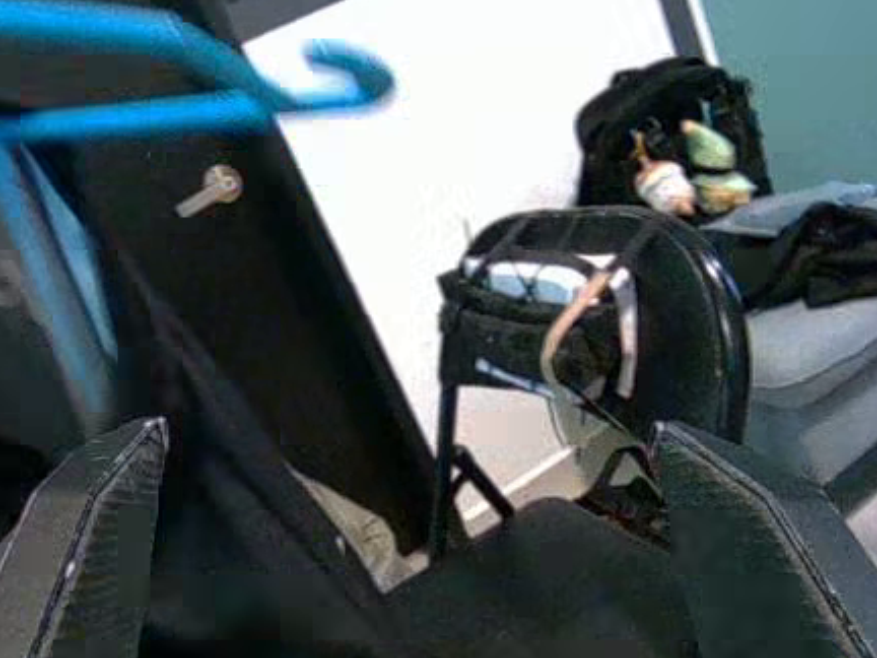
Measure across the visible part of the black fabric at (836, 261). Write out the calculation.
Actual size ≈ 12.9 cm
Endpoints: (826, 204), (844, 300)
Apparent size = sqrt((844 - 826)^2 + (300 - 204)^2) = 98 px
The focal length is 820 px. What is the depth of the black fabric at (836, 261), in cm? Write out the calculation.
Distance = focal length * actual size / apparent size = 820 * 12.9 / 98 = 107.9 cm
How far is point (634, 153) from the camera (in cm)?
122.9
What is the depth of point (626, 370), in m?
0.644
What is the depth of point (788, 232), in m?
1.065
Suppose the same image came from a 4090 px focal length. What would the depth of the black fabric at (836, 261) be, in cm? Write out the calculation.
Distance = focal length * actual size / apparent size = 4090 * 12.9 / 98 = 538.4 cm
